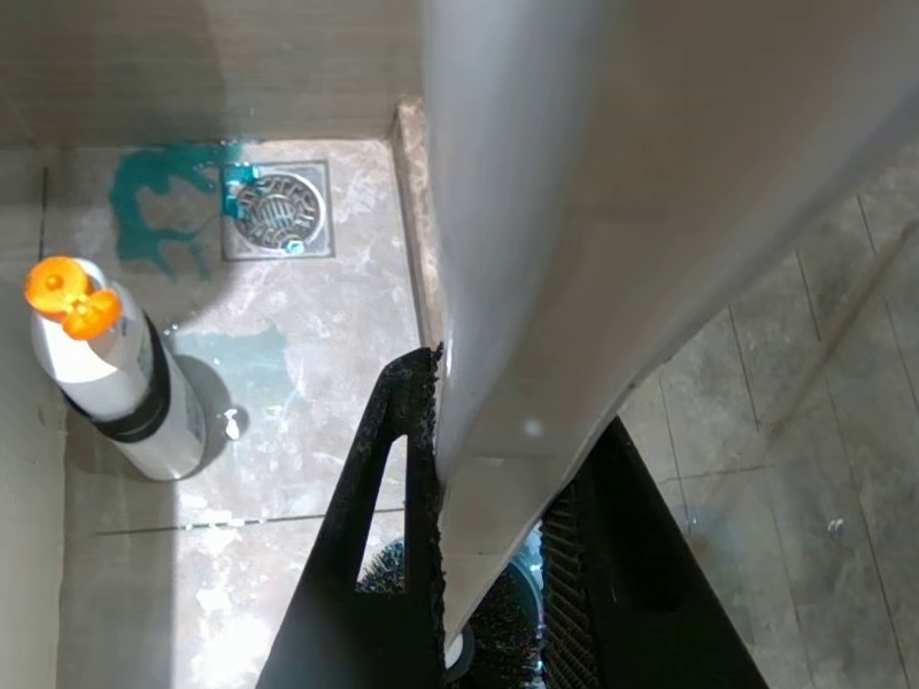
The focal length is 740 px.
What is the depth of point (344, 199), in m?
0.706
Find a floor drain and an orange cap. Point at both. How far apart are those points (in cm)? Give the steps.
Floor drain: at (278, 227), depth ≈ 68.6 cm
Orange cap: at (64, 296), depth ≈ 36.7 cm
Difference across the image ≈ 12.6 cm
Depth difference = 68.6 − 36.7 = 31.9 cm
Straight-line distance = √(difference across the image² + depth difference²) = √(12.6² + 31.9²) = 34.3 cm
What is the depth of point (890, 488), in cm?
65.9
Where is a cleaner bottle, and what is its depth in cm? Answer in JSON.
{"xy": [110, 365], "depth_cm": 39.8}
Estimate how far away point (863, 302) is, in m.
0.717
